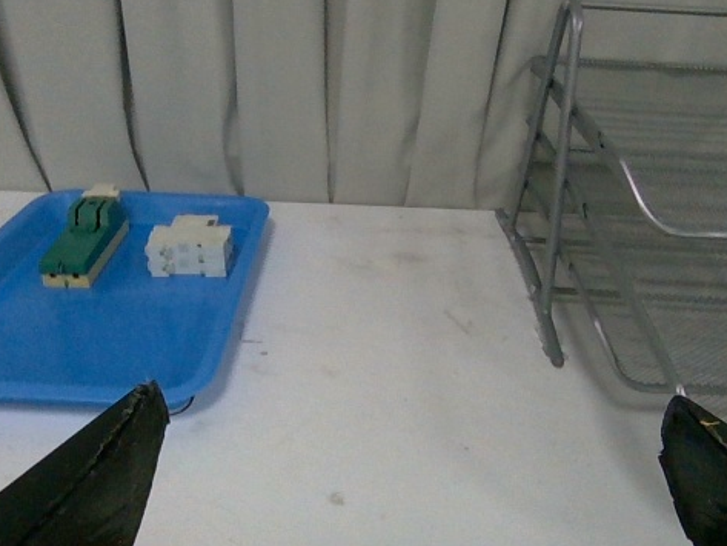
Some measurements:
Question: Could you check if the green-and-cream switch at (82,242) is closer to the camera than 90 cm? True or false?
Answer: true

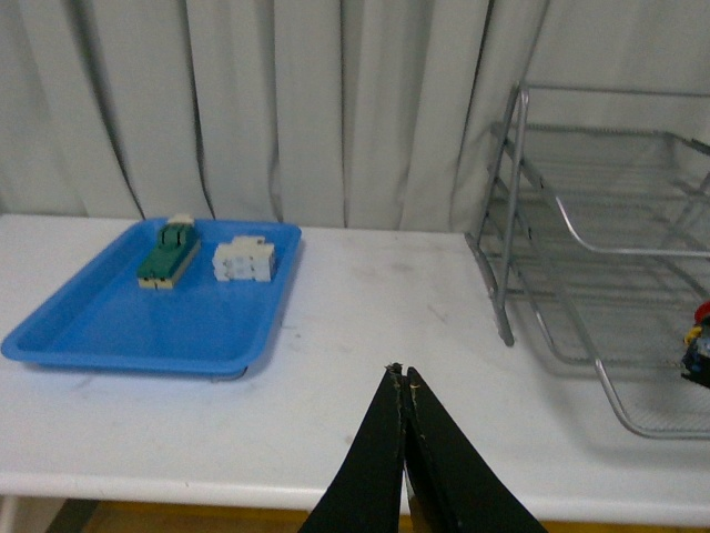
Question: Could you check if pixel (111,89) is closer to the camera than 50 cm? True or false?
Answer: false

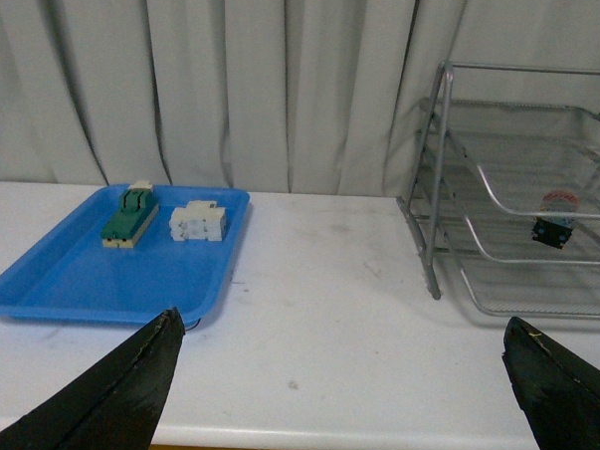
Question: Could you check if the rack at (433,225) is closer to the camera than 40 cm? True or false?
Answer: false

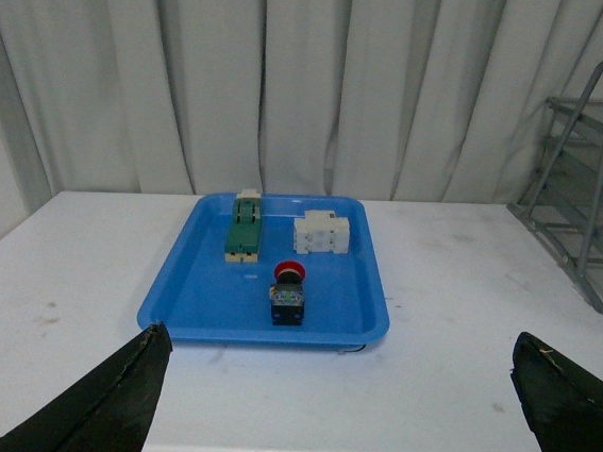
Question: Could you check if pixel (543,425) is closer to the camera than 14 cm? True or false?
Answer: true

